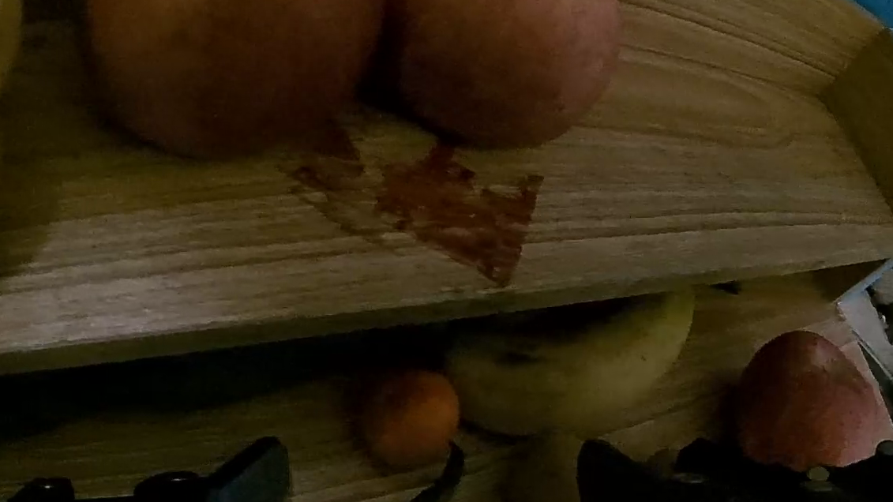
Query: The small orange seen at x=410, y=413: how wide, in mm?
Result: About 30 mm.
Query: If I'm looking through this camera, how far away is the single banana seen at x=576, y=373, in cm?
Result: Its depth is about 18.2 cm.
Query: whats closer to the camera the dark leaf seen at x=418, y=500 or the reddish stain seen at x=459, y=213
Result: The reddish stain.
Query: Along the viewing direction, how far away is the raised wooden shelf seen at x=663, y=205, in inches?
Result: 6.8 in.
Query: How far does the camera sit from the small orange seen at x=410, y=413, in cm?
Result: 16.2 cm or so.
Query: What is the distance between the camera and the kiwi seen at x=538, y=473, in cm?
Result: Looks like 17.3 cm.
